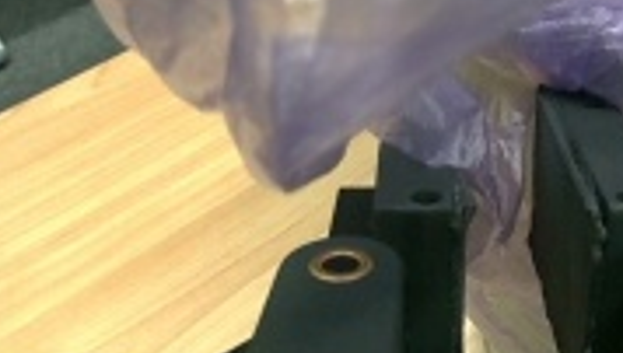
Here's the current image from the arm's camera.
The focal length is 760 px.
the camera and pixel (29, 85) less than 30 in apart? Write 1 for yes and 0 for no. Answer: 0
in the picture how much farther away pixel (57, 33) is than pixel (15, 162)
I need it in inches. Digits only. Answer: 51.6
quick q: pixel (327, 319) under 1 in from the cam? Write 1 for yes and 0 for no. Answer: 0
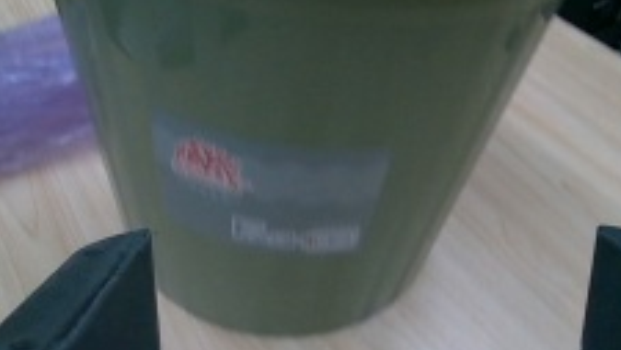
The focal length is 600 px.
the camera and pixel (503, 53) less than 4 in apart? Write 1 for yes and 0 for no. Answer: 0
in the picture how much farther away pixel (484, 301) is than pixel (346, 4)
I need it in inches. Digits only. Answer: 5.8
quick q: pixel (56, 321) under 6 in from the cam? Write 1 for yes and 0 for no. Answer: 1
